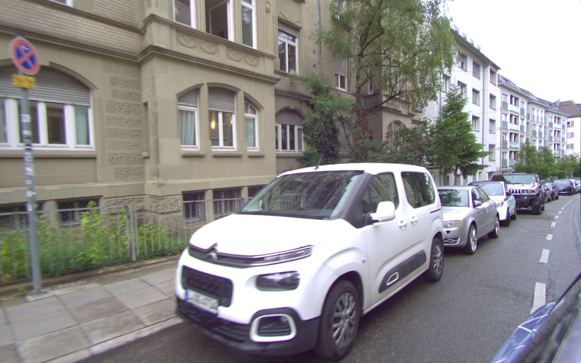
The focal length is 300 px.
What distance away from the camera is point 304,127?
13.8 meters

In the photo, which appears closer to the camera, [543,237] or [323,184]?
[323,184]

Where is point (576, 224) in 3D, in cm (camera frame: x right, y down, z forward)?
(991, 153, 1025)

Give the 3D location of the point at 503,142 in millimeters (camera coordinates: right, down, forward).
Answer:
(31506, -4906, 43642)

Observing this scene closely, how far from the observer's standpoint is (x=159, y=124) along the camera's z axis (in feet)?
25.5

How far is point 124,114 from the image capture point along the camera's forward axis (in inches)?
317

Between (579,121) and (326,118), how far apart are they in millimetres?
91670

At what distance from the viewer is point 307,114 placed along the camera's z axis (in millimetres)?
12646

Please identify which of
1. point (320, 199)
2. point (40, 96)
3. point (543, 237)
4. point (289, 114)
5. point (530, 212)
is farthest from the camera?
point (530, 212)

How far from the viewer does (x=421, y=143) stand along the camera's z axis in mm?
13643

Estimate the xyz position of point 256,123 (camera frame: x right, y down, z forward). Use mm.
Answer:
(-1055, -1816, 10478)

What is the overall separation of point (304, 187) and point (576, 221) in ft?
39.0

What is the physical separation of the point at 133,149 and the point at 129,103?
1222 millimetres

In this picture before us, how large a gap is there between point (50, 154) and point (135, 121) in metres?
2.11

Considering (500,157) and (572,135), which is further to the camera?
(572,135)

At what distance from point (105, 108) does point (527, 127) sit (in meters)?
64.6

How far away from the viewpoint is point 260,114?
10.4 metres

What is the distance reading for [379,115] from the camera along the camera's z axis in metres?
13.6

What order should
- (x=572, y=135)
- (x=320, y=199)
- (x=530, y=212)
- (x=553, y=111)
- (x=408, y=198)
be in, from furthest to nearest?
(x=572, y=135) > (x=553, y=111) > (x=530, y=212) > (x=320, y=199) > (x=408, y=198)

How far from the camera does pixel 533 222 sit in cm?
1080

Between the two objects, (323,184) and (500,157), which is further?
(500,157)

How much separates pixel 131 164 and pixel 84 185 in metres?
1.22

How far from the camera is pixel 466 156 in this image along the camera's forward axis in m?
24.3
